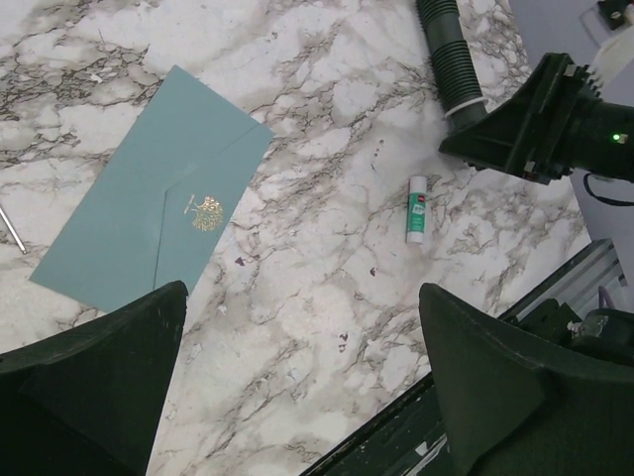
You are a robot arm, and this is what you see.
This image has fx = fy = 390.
sensor-to-envelope at x=150, y=203 distance: 33.1 cm.
camera-to-spot at x=112, y=247 distance: 31.4 cm.
camera-nearest of the spot at x=539, y=418 and the spot at x=309, y=233: The spot at x=539, y=418.
range to the spot at x=424, y=133: 50.4 cm.
line length the envelope at x=150, y=203 to the spot at x=523, y=403: 32.3 cm.
the spot at x=219, y=287 range from camera: 35.3 cm.
